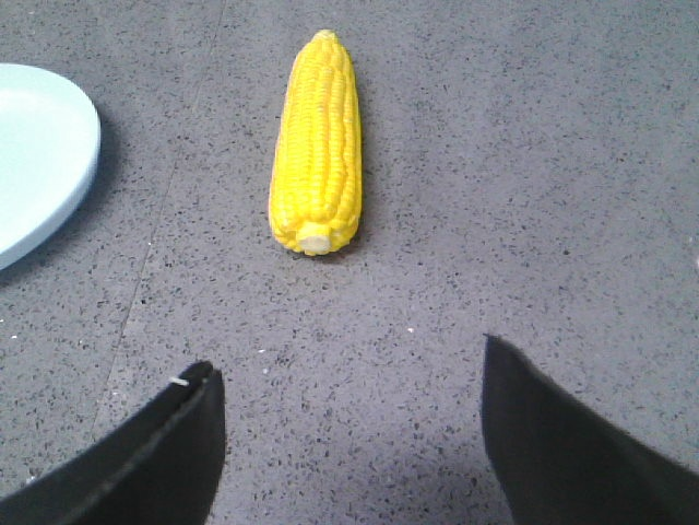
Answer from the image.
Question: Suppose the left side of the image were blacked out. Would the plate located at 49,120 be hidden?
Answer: yes

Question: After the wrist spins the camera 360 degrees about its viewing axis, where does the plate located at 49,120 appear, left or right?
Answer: left

